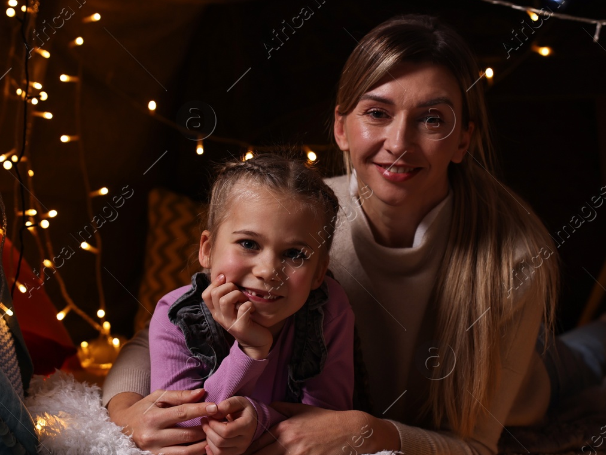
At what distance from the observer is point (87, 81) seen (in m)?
1.64

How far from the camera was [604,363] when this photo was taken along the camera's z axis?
1685 mm

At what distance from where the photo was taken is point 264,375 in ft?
3.33

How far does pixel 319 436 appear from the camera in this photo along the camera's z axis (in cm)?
95

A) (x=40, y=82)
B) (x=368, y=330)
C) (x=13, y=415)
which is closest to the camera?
(x=13, y=415)

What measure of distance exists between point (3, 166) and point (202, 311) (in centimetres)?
73

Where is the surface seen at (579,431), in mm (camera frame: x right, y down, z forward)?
(528, 389, 1332)

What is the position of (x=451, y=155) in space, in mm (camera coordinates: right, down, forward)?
(246, -118, 1170)

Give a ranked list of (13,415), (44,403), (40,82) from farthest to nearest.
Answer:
1. (40,82)
2. (44,403)
3. (13,415)

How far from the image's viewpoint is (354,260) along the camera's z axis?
4.09 feet

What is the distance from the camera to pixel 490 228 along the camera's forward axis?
120 cm

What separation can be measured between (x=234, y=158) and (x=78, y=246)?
2.15ft

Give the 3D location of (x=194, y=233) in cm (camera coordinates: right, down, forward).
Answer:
(-26, 2, 167)

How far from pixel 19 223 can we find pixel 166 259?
0.33 meters

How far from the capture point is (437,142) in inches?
44.6

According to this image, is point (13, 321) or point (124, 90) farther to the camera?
point (124, 90)

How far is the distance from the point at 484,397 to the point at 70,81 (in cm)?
112

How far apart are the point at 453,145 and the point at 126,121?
874 mm

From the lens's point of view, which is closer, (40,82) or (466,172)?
(466,172)

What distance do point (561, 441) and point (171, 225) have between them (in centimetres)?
98

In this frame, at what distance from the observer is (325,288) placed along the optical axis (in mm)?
1059

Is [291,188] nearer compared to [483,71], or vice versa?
[291,188]

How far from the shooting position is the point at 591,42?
1.71m
